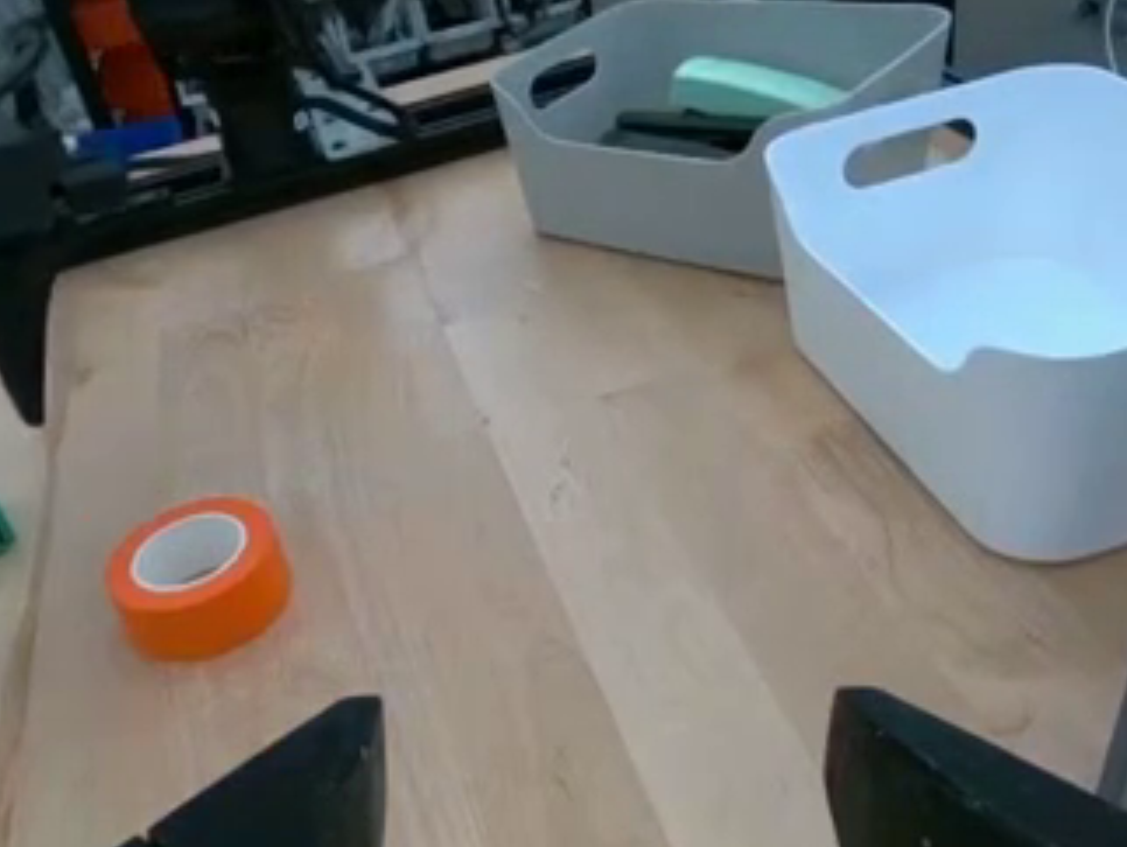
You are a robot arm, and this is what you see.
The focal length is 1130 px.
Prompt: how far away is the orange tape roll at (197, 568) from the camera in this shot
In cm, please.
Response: 40.7 centimetres

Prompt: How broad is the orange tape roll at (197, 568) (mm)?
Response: 58 millimetres

